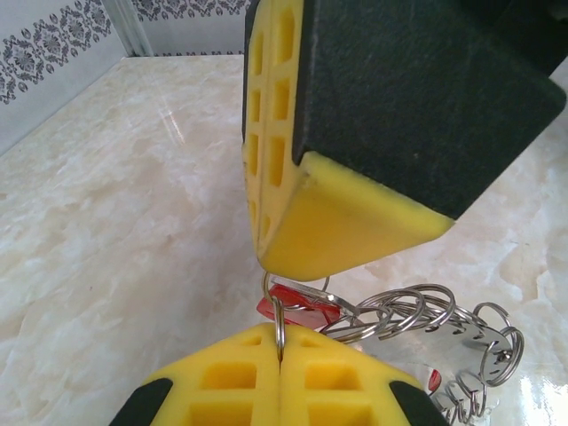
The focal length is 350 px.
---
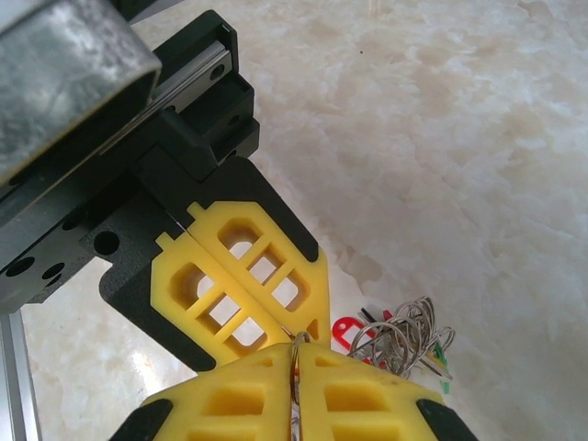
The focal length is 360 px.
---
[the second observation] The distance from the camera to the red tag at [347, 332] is twenty-eight centimetres.
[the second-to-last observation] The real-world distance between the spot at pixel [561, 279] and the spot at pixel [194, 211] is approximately thirty centimetres.
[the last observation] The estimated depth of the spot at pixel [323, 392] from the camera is seven centimetres.
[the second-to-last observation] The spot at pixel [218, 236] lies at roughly thirty-two centimetres from the camera.
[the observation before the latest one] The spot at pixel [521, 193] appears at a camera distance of twenty-nine centimetres.
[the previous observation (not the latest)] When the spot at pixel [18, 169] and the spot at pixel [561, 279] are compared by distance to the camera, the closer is the spot at pixel [561, 279].
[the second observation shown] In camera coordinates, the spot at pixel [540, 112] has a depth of thirty-five centimetres.
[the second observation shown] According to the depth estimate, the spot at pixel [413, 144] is thirty-six centimetres from the camera.
